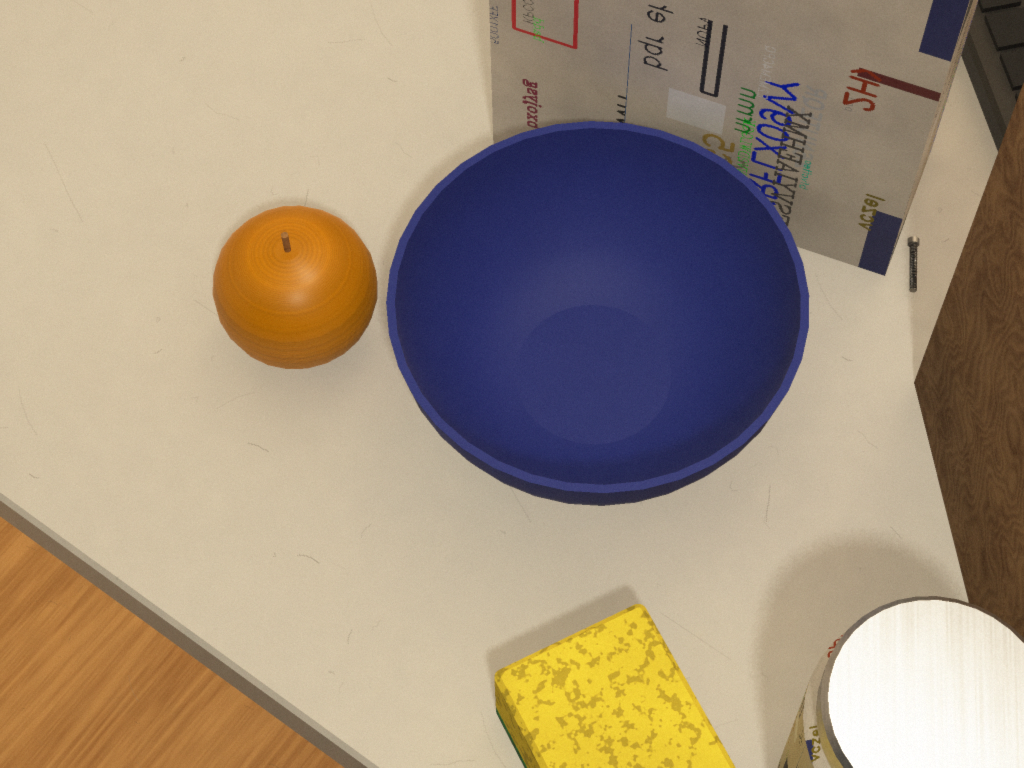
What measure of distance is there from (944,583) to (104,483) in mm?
303

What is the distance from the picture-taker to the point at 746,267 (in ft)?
2.503

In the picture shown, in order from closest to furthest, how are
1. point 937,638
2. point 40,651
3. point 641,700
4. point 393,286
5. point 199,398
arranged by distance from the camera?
point 937,638
point 641,700
point 393,286
point 199,398
point 40,651

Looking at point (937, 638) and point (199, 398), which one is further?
point (199, 398)

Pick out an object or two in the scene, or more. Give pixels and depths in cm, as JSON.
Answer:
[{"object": "bolt", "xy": [913, 246], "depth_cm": 80.1}]

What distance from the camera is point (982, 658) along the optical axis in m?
0.609

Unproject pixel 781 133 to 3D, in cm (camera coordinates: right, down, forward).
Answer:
(9.5, -8.9, 74.3)

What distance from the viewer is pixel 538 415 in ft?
2.525

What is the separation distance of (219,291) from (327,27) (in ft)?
0.500

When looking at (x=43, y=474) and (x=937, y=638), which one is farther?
(x=43, y=474)

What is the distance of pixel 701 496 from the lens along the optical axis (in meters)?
0.759

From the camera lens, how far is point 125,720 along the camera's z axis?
1493 millimetres

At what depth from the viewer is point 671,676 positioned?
0.688 metres

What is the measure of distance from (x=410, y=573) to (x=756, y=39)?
0.727 feet

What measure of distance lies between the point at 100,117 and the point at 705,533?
0.293 m

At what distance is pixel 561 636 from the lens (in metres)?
0.736

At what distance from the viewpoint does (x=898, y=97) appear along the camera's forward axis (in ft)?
2.295

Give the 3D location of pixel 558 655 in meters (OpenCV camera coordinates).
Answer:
(0.015, 0.089, 0.692)
